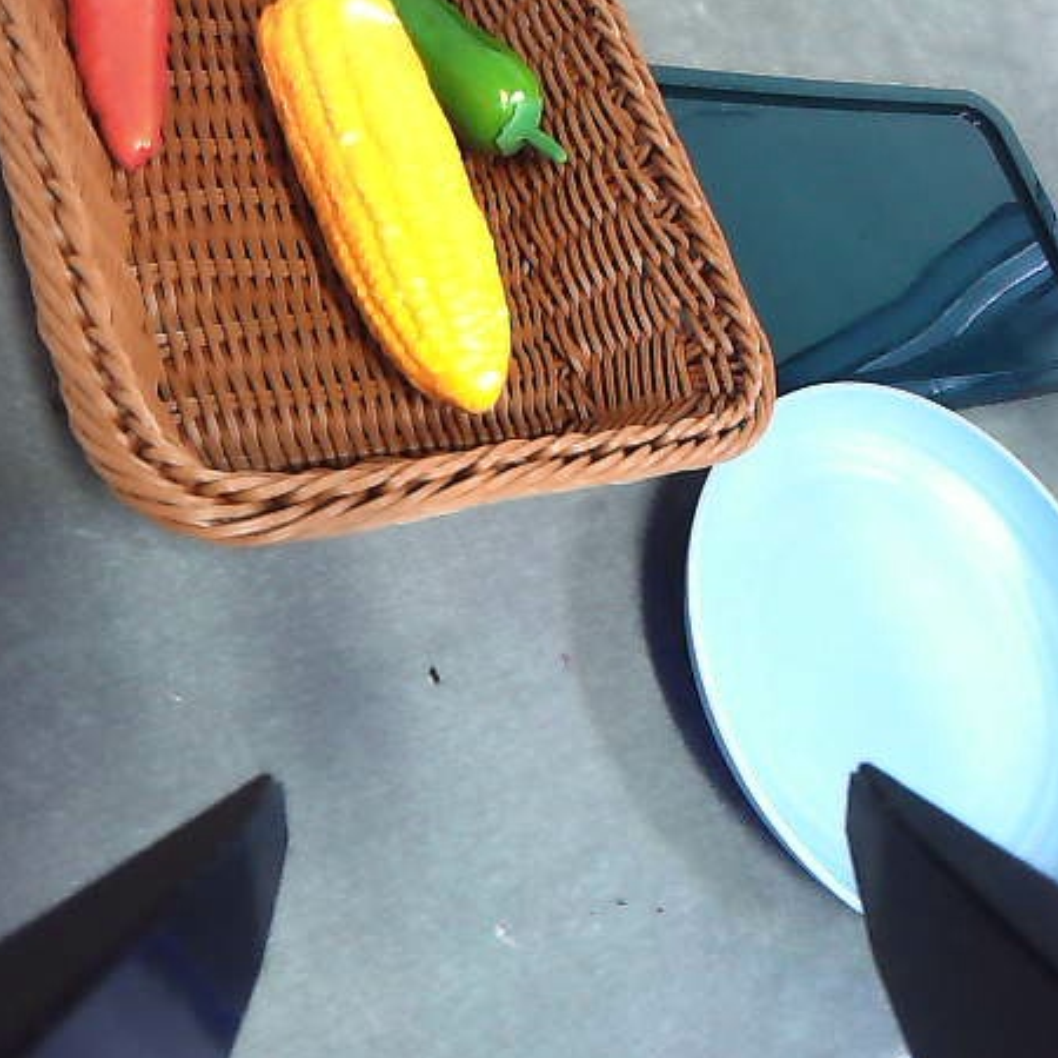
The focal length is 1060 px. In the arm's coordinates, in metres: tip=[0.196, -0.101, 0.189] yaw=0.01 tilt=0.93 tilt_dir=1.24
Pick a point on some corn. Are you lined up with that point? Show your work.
Corn: pixel (372, 142)
Where the gripper would land if lowered straight down: (289, 978)
Error right in the image ≈ -0.016 m (measured parallel to the ground, though from here the point appears right of the landing spot)
Error up in the image ≈ 0.208 m
Image right, in the arm's axes = (cos(yaw), sin(yaw)) = (cos(0.01), sin(0.01)) = (1.000, 0.010)
Image up, in the arm's axes = (-sin(yaw), cos(yaw)) = (-0.010, 1.000)
Move = error right × image right + error up × image up = -0.016 × (1.000, 0.010) + 0.208 × (-0.010, 1.000) = (-0.018, 0.208) m
New position = tip + move = (0.196, -0.101) + (-0.018, 0.208) = (0.178, 0.107) m
Length of the move = √((-0.018)² + 0.208²) = 0.209 m
Lined up (within 0.02 m)? 0.209 ≥ 0.02, so no
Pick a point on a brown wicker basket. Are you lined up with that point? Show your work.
Brown wicker basket: pixel (236, 405)
Where the gripper would land if lowered straight down: (289, 978)
Error right in the image ≈ -0.038 m
Error up in the image ≈ 0.145 m
Image right, in the arm's axes = (cos(yaw), sin(yaw)) = (cos(0.01), sin(0.01)) = (1.000, 0.010)
Image up, in the arm's axes = (-sin(yaw), cos(yaw)) = (-0.010, 1.000)
Move = error right × image right + error up × image up = -0.038 × (1.000, 0.010) + 0.145 × (-0.010, 1.000) = (-0.039, 0.145) m
New position = tip + move = (0.196, -0.101) + (-0.039, 0.145) = (0.157, 0.044) m
Length of the move = √((-0.039)² + 0.145²) = 0.150 m
Lined up (within 0.02 m)? 0.150 ≥ 0.02, so no
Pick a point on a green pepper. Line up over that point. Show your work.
Green pepper: pixel (487, 88)
Where the gripper would land if lowered straight down: (289, 978)
Error right in the image ≈ 0.020 m
Error up in the image ≈ 0.259 m
Image right, in the arm's axes = (cos(yaw), sin(yaw)) = (cos(0.01), sin(0.01)) = (1.000, 0.010)
Image up, in the arm's axes = (-sin(yaw), cos(yaw)) = (-0.010, 1.000)
Move = error right × image right + error up × image up = 0.020 × (1.000, 0.010) + 0.259 × (-0.010, 1.000) = (0.017, 0.259) m
New position = tip + move = (0.196, -0.101) + (0.017, 0.259) = (0.213, 0.158) m
Length of the move = √(0.017² + 0.259²) = 0.260 m
Already lined up (within 0.02 m)? 0.260 ≥ 0.02, so no
